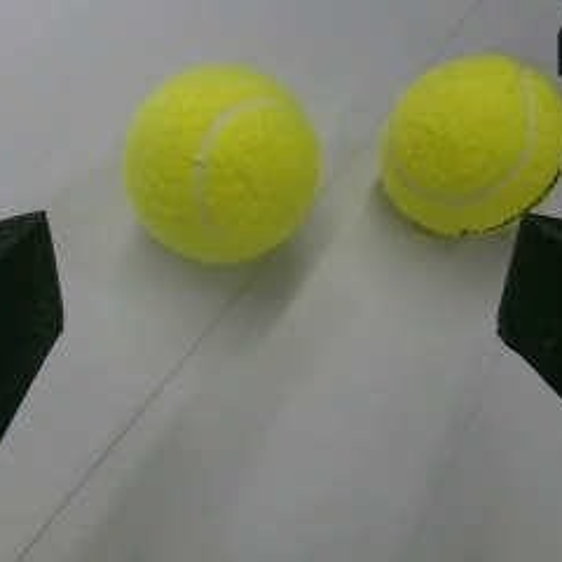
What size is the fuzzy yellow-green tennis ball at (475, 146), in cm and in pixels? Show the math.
Real span ≈ 5.9 cm
Edge pixels: (395, 110), (553, 182)
Span in the image = sqrt((553 - 395)^2 + (182 - 110)^2) = 174 px
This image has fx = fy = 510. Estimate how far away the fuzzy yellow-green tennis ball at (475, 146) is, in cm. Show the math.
Depth = focal length * real span / span in the image = 510 * 5.9 / 174 = 17.3 cm
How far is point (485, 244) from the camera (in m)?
0.214
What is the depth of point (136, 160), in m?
0.156
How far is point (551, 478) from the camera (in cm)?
16.7
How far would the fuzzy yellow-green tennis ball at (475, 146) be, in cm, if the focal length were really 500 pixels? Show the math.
Depth = focal length * real span / span in the image = 500 * 5.9 / 174 = 17.0 cm
